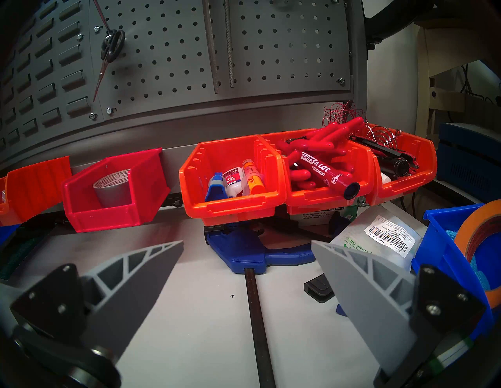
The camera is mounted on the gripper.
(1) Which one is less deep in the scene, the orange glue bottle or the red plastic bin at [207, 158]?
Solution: The orange glue bottle.
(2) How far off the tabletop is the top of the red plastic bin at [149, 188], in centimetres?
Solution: 15.8 cm.
